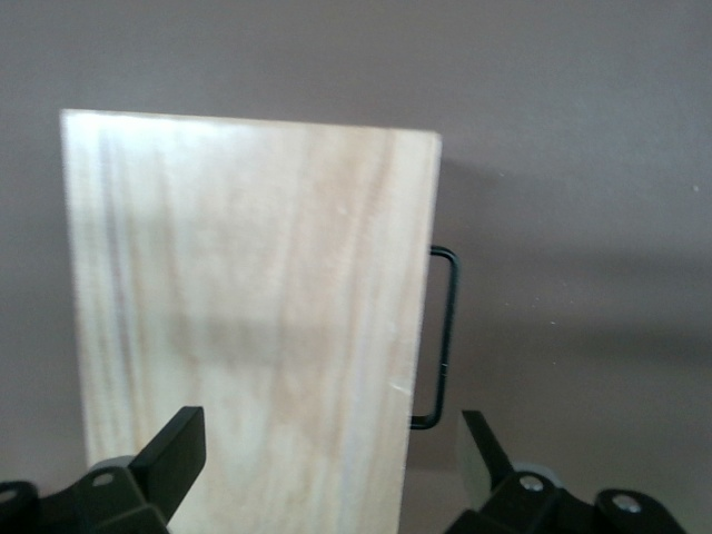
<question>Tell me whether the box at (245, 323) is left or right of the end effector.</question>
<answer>left</answer>
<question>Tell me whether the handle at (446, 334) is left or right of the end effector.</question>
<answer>right</answer>
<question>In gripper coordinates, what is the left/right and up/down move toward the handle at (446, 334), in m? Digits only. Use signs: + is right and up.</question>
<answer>0.117, -0.046</answer>
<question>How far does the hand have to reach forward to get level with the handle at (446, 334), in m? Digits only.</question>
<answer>0.362</answer>
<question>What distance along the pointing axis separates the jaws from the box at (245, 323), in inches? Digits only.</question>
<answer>6.0</answer>
